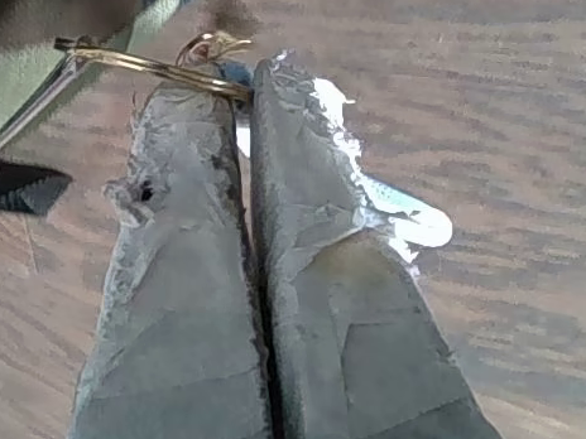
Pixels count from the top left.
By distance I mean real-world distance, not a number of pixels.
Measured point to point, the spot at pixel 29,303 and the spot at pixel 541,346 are 24.2 cm apart.
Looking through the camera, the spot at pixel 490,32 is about 25.8 cm away.
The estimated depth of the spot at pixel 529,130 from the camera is 27.2 cm.
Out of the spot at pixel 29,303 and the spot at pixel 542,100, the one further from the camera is the spot at pixel 29,303.
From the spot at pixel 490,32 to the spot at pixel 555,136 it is 4.0 cm.
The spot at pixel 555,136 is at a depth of 27.1 cm.
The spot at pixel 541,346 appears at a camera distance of 31.8 cm.
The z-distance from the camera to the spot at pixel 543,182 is 28.1 cm.
